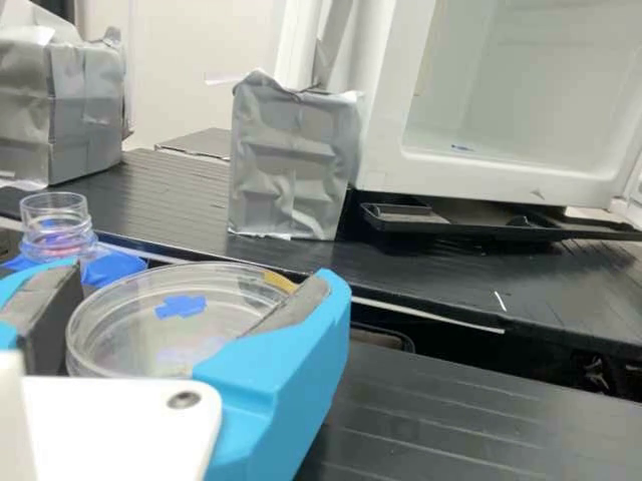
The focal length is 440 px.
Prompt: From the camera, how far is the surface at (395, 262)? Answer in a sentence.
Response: The surface at (395, 262) has a depth from the camera of 340mm.

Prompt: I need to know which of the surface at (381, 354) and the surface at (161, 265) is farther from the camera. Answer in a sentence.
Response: Seen from the camera, of the surface at (381, 354) and the surface at (161, 265) the further one is the surface at (161, 265).

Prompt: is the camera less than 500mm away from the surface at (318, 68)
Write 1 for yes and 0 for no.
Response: 1

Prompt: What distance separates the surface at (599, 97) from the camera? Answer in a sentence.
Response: Relative to the camera, the surface at (599, 97) sits at a depth of 479mm.

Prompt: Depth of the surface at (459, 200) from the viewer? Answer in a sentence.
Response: Along the camera's viewing axis, the surface at (459, 200) is 429mm out.

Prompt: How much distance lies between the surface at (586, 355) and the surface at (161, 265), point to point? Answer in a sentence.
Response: Taking depth into account, the surface at (586, 355) and the surface at (161, 265) are 290mm apart.

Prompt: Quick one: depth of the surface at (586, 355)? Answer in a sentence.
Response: From the lens, the surface at (586, 355) is about 285mm away.

